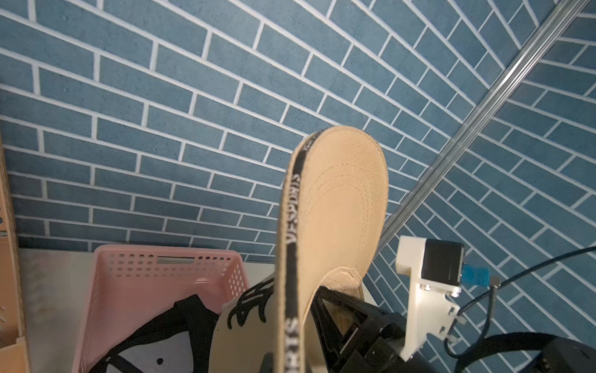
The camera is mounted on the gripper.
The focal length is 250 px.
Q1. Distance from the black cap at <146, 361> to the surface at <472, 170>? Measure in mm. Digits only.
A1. 775

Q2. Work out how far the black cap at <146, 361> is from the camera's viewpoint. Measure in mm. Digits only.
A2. 333

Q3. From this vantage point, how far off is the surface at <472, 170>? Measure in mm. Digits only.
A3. 641

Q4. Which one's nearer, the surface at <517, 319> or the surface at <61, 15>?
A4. surface at <61, 15>

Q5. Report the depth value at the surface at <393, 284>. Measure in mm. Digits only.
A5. 734

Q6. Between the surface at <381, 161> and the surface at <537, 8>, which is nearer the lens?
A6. surface at <381, 161>

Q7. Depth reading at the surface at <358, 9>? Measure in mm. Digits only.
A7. 424

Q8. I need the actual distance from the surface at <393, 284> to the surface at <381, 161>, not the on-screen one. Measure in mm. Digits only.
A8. 687

